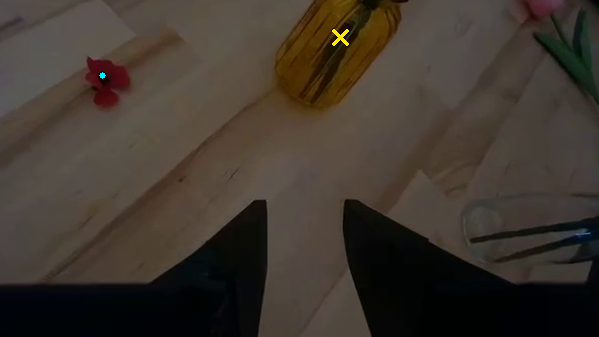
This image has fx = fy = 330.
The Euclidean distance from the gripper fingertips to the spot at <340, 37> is 0.145 m.
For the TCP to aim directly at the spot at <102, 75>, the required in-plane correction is 0.130 m left and 0.031 m up.
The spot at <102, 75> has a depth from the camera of 0.225 m.
